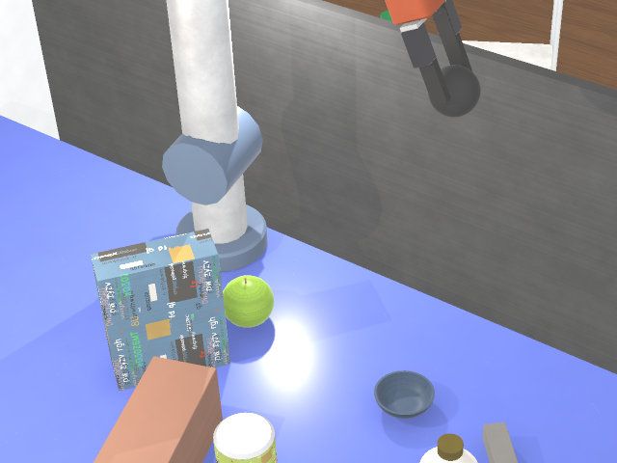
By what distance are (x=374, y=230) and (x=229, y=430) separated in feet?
2.272

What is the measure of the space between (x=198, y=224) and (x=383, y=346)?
0.351 m

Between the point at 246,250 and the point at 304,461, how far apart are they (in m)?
0.401

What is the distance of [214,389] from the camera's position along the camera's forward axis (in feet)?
5.151

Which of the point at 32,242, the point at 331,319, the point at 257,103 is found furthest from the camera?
the point at 257,103

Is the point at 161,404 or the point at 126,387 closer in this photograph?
the point at 161,404

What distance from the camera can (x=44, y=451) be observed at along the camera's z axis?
1.596 m

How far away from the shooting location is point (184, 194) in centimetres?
180.0

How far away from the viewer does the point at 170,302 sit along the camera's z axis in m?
1.609

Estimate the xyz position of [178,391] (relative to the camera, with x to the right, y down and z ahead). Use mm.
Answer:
(-163, 201, 1535)

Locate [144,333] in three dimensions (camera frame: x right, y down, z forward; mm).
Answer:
(-219, 136, 1628)

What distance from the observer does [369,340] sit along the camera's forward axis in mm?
1736

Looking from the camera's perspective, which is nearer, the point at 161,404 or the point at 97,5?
the point at 161,404

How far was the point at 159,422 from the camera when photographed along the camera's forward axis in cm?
149.5

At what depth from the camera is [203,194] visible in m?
1.783

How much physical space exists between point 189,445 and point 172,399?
6.1cm

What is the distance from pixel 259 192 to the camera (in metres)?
2.209
